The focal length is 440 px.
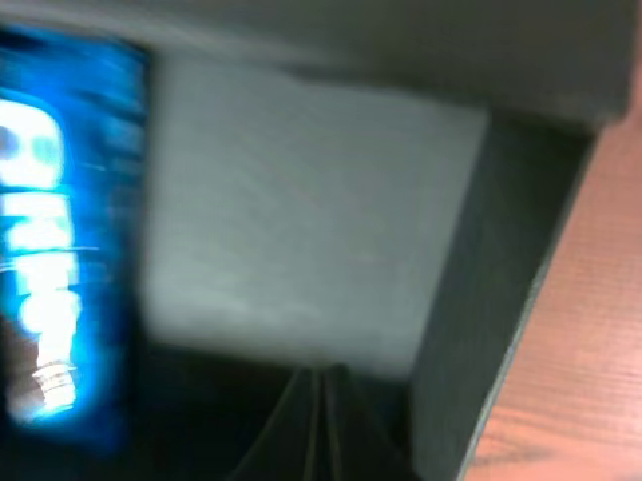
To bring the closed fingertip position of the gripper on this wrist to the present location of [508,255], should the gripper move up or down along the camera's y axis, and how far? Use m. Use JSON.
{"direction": "up", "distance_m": 0.030}

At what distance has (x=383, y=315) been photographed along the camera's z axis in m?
0.214

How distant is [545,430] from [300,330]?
14.9 centimetres

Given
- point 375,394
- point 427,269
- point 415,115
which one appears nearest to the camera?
point 415,115

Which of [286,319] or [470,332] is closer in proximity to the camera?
[470,332]

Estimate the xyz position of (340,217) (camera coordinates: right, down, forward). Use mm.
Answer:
(9, -11, 196)

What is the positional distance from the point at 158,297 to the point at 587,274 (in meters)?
0.206

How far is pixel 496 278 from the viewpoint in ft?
0.458

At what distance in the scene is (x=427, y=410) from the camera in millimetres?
187

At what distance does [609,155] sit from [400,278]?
10.3cm

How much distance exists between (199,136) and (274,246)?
0.193 feet

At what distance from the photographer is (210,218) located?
19.8cm

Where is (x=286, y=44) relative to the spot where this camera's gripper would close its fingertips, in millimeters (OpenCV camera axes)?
(-7, -81, 7)

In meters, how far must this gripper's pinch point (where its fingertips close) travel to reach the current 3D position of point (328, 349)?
0.129

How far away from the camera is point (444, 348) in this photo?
0.179 m

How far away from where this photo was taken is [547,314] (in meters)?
0.213

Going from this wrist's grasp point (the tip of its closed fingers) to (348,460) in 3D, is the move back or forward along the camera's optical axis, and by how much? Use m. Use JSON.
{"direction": "back", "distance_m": 0.038}

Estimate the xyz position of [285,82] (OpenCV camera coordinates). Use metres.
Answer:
(-0.014, -0.064, 0.175)

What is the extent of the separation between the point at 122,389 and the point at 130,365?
0.55 inches

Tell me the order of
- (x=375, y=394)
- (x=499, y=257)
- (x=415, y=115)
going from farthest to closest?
(x=375, y=394) > (x=415, y=115) > (x=499, y=257)

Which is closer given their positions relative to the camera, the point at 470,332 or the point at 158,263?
the point at 470,332

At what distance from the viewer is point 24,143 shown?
0.489 ft

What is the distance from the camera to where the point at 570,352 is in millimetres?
221

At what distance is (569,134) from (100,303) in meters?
0.179

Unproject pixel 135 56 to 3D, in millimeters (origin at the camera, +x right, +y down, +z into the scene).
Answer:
(-70, -69, 161)

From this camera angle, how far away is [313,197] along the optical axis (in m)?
0.192

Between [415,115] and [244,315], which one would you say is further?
[244,315]
